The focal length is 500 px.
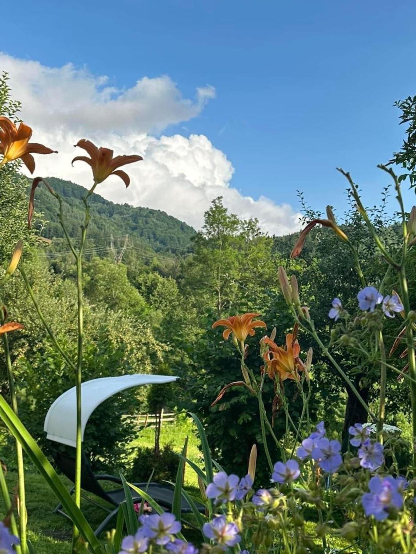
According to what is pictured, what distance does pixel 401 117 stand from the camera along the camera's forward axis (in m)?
5.91

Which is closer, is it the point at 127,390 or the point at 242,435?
the point at 242,435

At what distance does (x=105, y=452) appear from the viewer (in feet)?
19.4

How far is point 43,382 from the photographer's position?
6404 millimetres

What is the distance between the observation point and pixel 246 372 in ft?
4.09

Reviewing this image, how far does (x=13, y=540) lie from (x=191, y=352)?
544cm

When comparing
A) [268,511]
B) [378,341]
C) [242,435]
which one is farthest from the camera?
[242,435]

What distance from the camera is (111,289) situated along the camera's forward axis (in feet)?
105

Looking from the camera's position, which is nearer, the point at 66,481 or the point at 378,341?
the point at 378,341

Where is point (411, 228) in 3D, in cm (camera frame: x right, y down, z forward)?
(37, -9, 92)

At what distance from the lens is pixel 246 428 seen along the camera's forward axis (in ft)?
16.7

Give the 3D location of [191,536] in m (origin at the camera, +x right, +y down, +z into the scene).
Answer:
(-0.15, 2.46, 4.67)

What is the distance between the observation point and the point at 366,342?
1276mm

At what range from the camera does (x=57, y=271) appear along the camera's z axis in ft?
142

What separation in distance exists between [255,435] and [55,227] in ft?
205

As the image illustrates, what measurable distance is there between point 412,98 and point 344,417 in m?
4.32

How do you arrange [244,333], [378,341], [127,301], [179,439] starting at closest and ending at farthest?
[378,341], [244,333], [179,439], [127,301]

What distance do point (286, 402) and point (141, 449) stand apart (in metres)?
6.02

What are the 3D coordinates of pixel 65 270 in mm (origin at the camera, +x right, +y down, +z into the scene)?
(-11469, -538, 40297)

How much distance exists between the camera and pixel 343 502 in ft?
2.17

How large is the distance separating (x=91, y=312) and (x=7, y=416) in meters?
14.9

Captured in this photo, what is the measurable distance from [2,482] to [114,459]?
5555 mm
